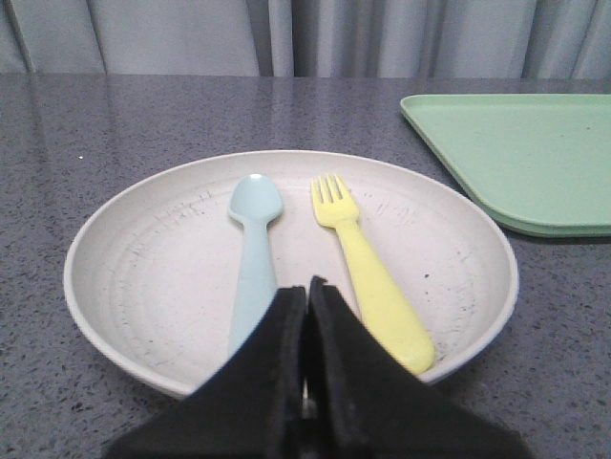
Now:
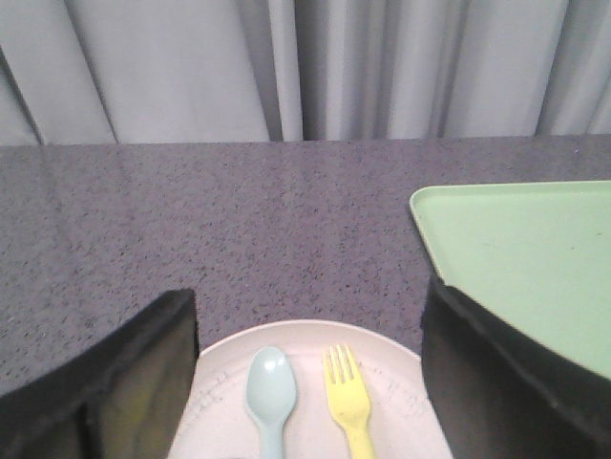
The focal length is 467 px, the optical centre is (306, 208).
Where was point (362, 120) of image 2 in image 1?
[352, 64]
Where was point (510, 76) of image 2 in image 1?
[495, 15]
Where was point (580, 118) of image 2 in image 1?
[564, 63]
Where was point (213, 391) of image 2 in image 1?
[195, 205]
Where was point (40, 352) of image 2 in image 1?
[12, 185]
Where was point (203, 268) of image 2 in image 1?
[189, 141]
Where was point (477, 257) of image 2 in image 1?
[468, 138]
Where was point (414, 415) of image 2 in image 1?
[406, 224]
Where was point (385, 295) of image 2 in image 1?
hidden
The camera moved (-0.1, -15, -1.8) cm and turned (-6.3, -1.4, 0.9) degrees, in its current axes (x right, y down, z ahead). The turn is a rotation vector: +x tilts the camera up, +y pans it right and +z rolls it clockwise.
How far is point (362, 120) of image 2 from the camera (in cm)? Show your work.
Same point in image 1: (352, 64)
Lens distortion: small
Without the rotation = (352, 64) rotated by (6.3, 1.4, -0.9) degrees = (363, 4)
Disparity in y = 4 - 120 = -116 px
Pixels from centre = 4 - 208 = -204 px
Depth = (focal length * move down - pixels from centre * move ahead) / disparity = (467 * (-15) - (-204) * (-1.8)) / (-116) = (-7005 - 367.2) / (-116) = -7372.2 / (-116) = 63.6 cm
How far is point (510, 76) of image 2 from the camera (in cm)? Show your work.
Same point in image 1: (495, 15)
Lens distortion: small
Without the rotation = (495, 15) rotated by (6.3, 1.4, -0.9) degrees = (516, -54)
Disparity in y = -54 - 76 = -130 px
Pixels from centre = -54 - 208 = -262 px
Depth = (focal length * move down - pixels from centre * move ahead) / disparity = (467 * (-15) - (-262) * (-1.8)) / (-130) = (-7005 - 471.6) / (-130) = -7476.6 / (-130) = 57.5 cm
